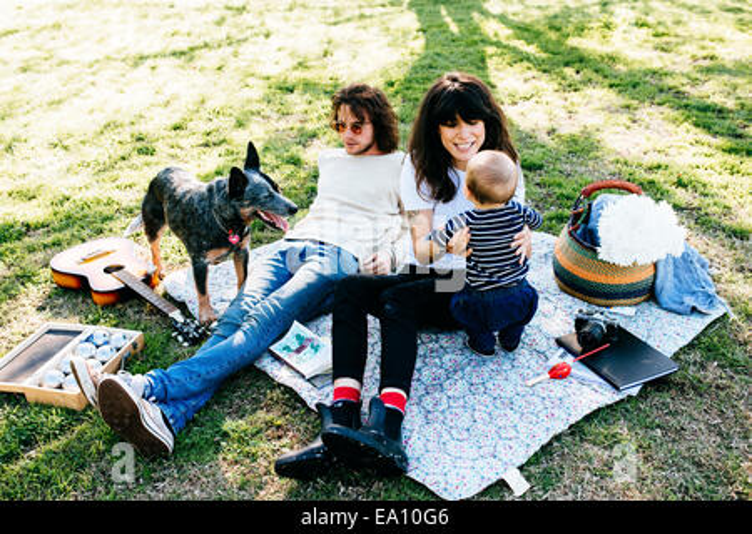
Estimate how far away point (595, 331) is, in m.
3.227
